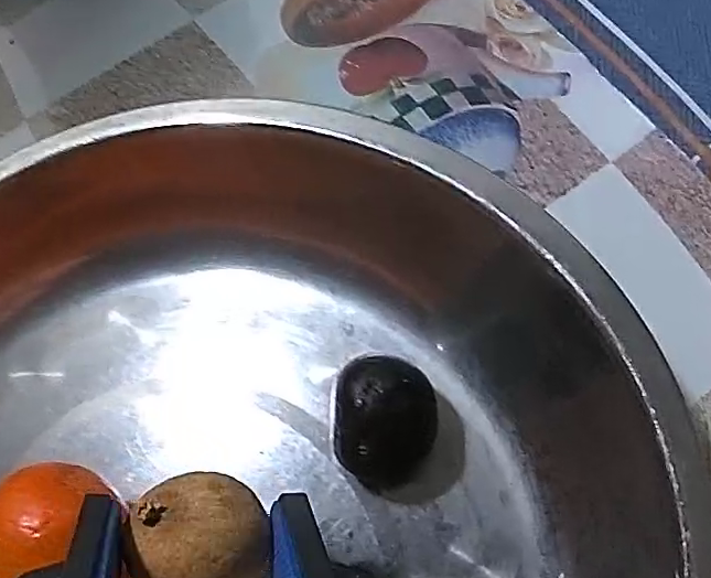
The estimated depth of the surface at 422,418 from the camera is 0.14 m.
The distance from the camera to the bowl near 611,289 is 0.13 m.
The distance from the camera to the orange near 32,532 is 0.12 m.
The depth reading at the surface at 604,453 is 0.13 m.
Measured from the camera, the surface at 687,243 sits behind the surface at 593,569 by 0.04 m.
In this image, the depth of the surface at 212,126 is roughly 0.16 m.
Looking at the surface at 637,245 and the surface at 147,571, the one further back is the surface at 637,245.
